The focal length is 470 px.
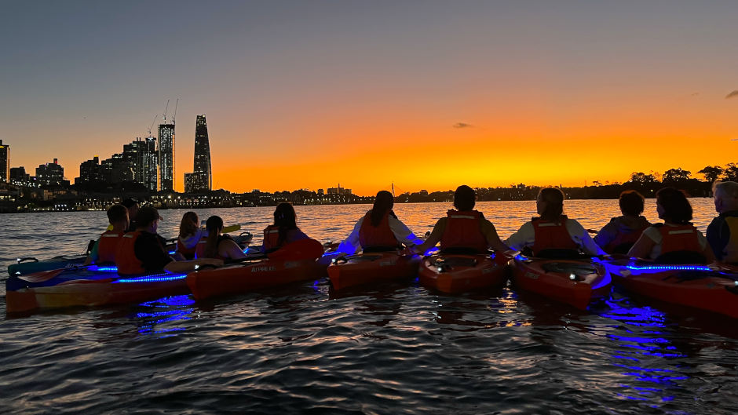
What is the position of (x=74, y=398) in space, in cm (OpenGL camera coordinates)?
(-293, -191, -469)

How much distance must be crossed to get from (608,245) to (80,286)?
11.0 metres

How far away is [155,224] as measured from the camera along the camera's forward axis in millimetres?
9383

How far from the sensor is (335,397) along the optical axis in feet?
15.1

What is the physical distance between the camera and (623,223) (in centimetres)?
1018

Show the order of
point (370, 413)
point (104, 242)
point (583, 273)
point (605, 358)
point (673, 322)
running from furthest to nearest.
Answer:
point (104, 242), point (583, 273), point (673, 322), point (605, 358), point (370, 413)

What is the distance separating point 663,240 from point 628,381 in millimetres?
4339

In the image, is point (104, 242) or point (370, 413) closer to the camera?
point (370, 413)

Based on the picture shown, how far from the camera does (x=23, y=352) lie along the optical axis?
632 centimetres

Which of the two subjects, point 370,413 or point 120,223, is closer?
point 370,413

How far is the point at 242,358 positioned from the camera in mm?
5898

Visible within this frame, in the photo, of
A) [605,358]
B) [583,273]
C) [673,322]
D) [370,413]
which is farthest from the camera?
[583,273]

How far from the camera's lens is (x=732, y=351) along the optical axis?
5637 mm

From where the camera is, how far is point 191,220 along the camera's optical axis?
37.0 ft

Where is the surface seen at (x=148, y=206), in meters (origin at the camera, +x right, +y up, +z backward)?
(-4.04, 0.01, -8.65)

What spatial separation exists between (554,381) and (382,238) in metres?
6.78

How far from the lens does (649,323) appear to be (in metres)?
7.07

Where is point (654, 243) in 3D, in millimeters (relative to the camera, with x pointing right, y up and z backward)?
(5017, -635, -8281)

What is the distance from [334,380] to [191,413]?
148cm

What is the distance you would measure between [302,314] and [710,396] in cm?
596

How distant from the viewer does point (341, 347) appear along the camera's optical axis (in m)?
6.30

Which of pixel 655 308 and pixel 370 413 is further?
pixel 655 308

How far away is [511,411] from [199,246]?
850 cm
